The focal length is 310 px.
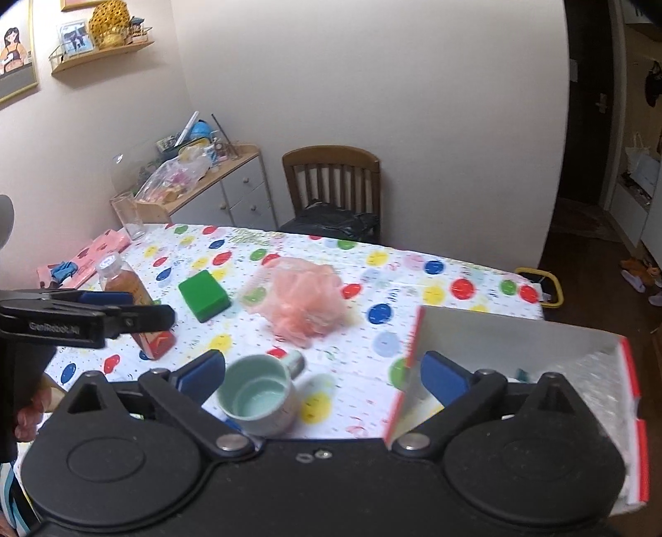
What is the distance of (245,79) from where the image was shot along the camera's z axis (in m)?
1.063

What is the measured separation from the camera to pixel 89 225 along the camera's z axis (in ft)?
2.844

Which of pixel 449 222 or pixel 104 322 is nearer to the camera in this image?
pixel 104 322

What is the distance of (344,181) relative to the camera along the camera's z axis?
48.02 inches

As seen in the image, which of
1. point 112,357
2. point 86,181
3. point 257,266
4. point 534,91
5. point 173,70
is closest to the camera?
point 112,357

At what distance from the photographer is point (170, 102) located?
1086 millimetres

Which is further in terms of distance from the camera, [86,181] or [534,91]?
[86,181]

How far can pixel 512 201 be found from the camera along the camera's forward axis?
1.027 m

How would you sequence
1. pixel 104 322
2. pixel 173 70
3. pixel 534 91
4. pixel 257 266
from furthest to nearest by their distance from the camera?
pixel 173 70 > pixel 534 91 > pixel 257 266 > pixel 104 322

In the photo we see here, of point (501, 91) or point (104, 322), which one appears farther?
point (501, 91)

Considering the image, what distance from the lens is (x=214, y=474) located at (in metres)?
0.045

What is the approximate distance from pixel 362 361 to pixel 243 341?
0.185 meters

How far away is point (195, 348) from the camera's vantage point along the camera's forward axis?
0.457m

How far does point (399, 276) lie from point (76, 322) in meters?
0.480

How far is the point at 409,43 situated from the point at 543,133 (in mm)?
571

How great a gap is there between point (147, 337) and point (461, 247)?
4.010 feet

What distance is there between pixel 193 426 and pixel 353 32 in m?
1.206

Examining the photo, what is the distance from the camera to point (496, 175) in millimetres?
992

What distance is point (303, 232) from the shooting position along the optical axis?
1158mm

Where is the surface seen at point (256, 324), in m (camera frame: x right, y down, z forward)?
(-0.114, 0.068, 0.487)

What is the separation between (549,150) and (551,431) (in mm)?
1213

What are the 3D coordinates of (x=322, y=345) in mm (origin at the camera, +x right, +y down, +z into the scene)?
(-6, 91, 436)

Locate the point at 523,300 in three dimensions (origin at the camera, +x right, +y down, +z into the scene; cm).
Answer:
(32.8, 3.1, 43.9)
